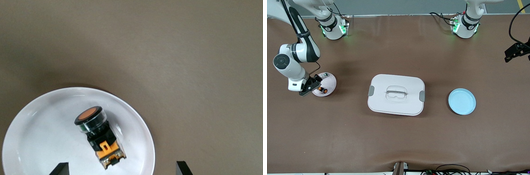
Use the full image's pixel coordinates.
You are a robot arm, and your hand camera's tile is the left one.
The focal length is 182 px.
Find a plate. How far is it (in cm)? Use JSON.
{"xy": [39, 135], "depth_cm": 23.0}
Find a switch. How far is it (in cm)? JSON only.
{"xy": [97, 135], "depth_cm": 20.1}
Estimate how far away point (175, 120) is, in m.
0.242
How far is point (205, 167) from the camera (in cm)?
25.9
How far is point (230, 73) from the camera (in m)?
0.236
